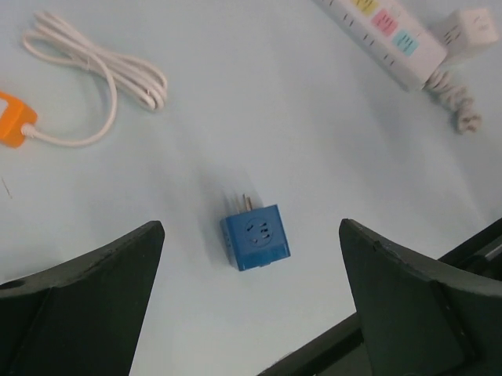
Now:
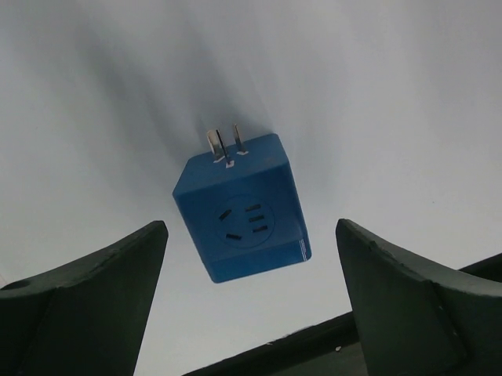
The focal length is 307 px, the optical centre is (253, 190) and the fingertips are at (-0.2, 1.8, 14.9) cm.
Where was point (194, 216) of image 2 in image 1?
[234, 228]
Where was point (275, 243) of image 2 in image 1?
[273, 244]
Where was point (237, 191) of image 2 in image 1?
[256, 216]
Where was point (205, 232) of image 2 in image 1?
[239, 237]
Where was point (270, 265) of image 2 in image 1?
[270, 259]
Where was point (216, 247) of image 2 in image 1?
[244, 246]
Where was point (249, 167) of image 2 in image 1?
[260, 208]
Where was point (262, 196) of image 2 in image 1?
[267, 218]
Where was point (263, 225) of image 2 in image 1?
[267, 234]
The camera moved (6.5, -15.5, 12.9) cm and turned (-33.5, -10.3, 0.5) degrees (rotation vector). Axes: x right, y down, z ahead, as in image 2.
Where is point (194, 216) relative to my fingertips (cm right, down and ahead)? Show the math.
Match in image 1: (234, 228)
Lens distortion: small
With the camera's turn undone = (234, 228) rotated by (33.5, 10.3, -0.5) degrees = (292, 36)
Shift in y = 36 − 216 = -180 px
Pixels from centre = 36 − 190 = -154 px
Depth = (focal length × move down − pixels from centre × move ahead) ÷ shift = (307 × (-15.5) − (-154) × 12.9) ÷ (-180) = (-4758.5 − (-1986.6)) ÷ (-180) = -2771.9 ÷ (-180) = 15.4 cm
Right of the camera = (x − centre x) × depth ÷ focal length = (194 − 253) × 15.4 ÷ 307 = -3.0 cm
Down from the camera = (y − centre y) × depth ÷ focal length = (216 − 190) × 15.4 ÷ 307 = 1.3 cm
Offset = (right, down, depth) − fingertips = (-3.0, 1.3, 15.4) − (-0.2, 1.8, 14.9) = (-2.8, -0.5, 0.5) cm
Between the fingers? maybe
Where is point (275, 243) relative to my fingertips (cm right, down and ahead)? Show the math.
Match in image 1: (273, 244)
Lens distortion: small
With the camera's turn undone = (273, 244) rotated by (33.5, 10.3, -0.5) degrees = (335, 54)
Shift in y = 54 − 243 = -189 px
Pixels from centre = 54 − 190 = -136 px
Depth = (focal length × move down − pixels from centre × move ahead) ÷ shift = (307 × (-15.5) − (-136) × 12.9) ÷ (-189) = (-4758.5 − (-1754.4)) ÷ (-189) = -3004.1 ÷ (-189) = 15.9 cm
Right of the camera = (x − centre x) × depth ÷ focal length = (275 − 253) × 15.9 ÷ 307 = 1.1 cm
Down from the camera = (y − centre y) × depth ÷ focal length = (243 − 190) × 15.9 ÷ 307 = 2.7 cm
Offset = (right, down, depth) − fingertips = (1.1, 2.7, 15.9) − (-0.2, 1.8, 14.9) = (1.3, 0.9, 1.0) cm
Between the fingers? maybe
